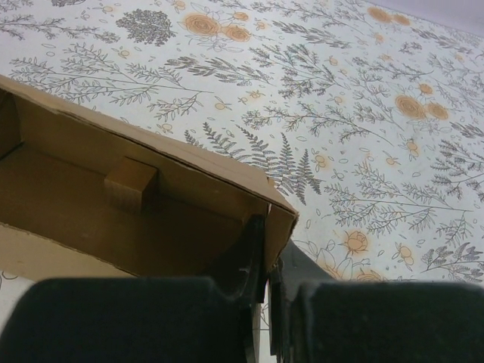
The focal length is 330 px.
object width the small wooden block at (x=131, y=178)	3 cm.
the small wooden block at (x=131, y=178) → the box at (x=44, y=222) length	6 cm.
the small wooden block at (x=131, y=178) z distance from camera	21 cm.
